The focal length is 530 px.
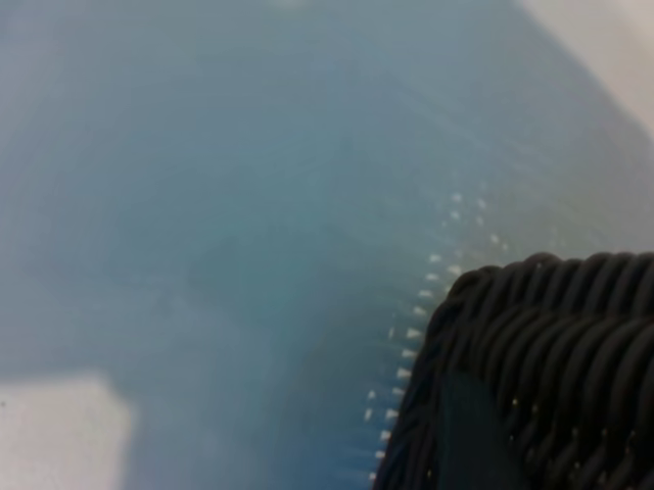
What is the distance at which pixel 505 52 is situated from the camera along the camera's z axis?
157mm

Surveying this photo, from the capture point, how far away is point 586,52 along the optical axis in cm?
17.6

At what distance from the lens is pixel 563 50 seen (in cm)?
17.0

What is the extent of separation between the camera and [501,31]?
15.7 cm

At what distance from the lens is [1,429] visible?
0.093 m

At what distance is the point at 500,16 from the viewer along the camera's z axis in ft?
0.511

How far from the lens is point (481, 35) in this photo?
0.500 feet

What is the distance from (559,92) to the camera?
0.170 meters
